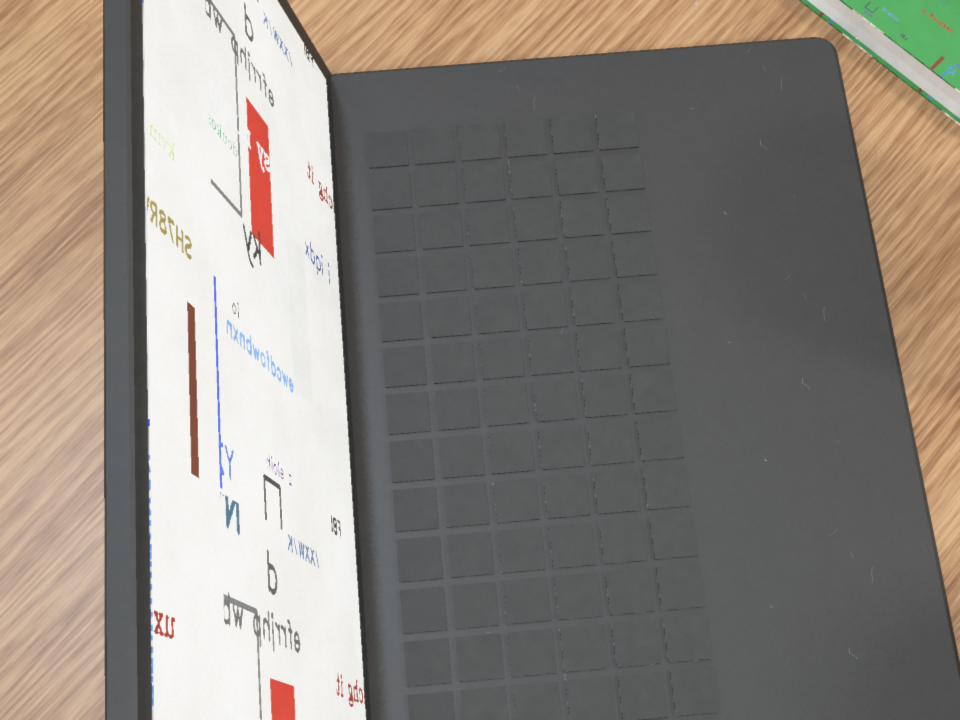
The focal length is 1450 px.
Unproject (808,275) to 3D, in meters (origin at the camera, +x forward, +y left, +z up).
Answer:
(0.577, -0.131, 0.034)

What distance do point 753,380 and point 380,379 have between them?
14.5 cm

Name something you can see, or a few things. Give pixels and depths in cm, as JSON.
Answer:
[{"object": "laptop", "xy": [500, 388], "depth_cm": 56.0}]

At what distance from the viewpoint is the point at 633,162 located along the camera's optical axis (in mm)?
593

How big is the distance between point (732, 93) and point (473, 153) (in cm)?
11.2

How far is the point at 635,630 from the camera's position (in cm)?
52.8

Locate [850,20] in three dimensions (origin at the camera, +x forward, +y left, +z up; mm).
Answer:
(622, -159, 146)

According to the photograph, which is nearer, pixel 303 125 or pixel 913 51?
pixel 303 125

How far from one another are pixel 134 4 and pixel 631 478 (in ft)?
0.842

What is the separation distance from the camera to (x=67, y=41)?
2.055 ft

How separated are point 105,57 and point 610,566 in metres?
0.263

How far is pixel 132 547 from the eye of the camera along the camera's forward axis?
13.49 inches

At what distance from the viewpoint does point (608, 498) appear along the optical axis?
54.5 centimetres

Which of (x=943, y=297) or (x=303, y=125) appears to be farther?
(x=943, y=297)

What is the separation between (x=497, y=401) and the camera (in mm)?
558

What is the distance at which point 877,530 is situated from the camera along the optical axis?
1.779ft

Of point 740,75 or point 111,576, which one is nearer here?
point 111,576

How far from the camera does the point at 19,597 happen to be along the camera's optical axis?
544 mm
